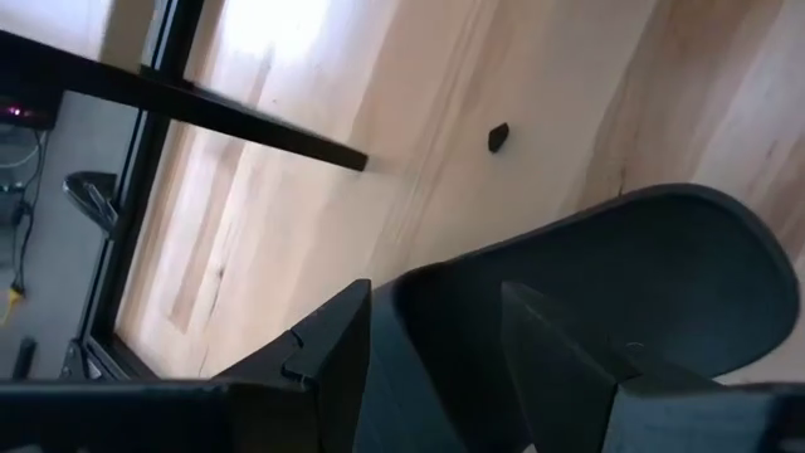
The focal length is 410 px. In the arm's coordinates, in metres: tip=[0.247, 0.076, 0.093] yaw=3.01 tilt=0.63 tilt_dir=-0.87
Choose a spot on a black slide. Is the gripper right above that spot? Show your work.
Black slide: pixel (654, 252)
Spot straight below the gripper: (532, 279)
Gap right in the image ≈ 0.054 m
Gap up in the image ≈ 0.013 m
Image right, in the arm's axes = (cos(yaw), sin(yaw)) = (cos(3.01), sin(3.01)) = (-0.991, 0.131)
Image up, in the arm's axes = (-sin(yaw), cos(yaw)) = (-0.131, -0.991)
Move = gap right × image right + gap up × image up = 0.054 × (-0.991, 0.131) + 0.013 × (-0.131, -0.991) = (-0.055, -0.006) m
Goal = tip + move = (0.247, 0.076) + (-0.055, -0.006) = (0.192, 0.070) m
Distance to move = √((-0.055)² + (-0.006)²) = 0.055 m
Lined up (within 0.02 m)? 0.055 ≥ 0.02, so no
